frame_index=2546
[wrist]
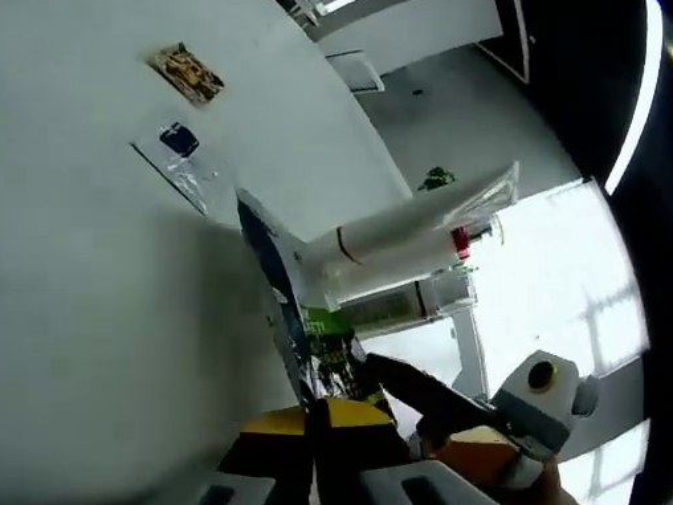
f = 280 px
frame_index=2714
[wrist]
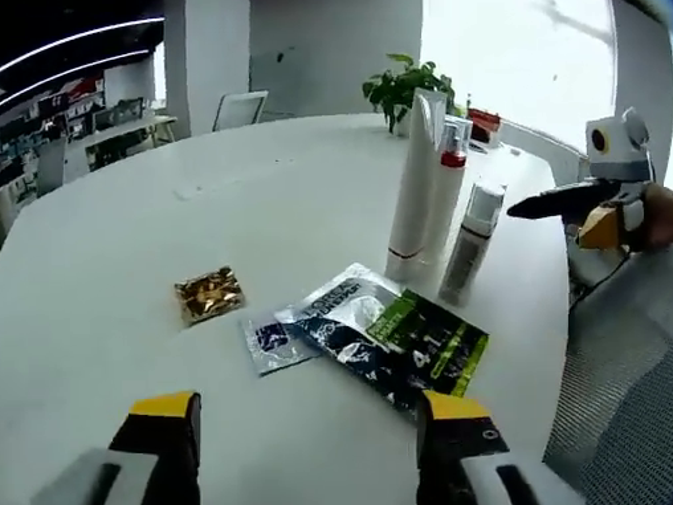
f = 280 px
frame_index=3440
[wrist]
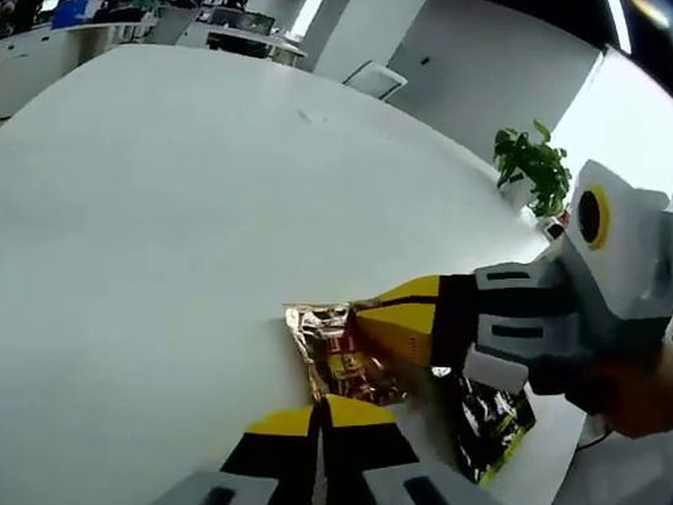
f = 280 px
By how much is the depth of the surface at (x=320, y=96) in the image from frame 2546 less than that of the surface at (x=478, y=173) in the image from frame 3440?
40.5 cm
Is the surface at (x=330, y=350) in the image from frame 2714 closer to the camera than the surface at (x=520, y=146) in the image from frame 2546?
yes
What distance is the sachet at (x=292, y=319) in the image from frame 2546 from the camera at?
11.5 cm
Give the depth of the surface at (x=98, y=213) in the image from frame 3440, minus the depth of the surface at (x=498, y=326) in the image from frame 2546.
-198.4 cm
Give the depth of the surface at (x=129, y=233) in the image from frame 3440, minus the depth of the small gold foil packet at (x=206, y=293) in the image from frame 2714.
-11.8 cm
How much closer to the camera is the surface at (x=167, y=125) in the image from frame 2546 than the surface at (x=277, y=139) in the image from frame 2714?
66.8 cm
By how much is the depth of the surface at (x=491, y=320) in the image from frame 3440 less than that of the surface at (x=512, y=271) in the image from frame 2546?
206.9 cm
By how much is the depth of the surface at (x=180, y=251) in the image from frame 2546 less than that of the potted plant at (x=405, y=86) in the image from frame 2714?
74.4 cm
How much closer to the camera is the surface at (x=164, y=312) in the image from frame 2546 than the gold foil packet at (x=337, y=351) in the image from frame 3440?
3.6 cm
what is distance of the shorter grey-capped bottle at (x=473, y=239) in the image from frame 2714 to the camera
22.3 cm
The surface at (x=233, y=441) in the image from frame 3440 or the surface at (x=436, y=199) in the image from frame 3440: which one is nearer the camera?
the surface at (x=233, y=441) in the image from frame 3440
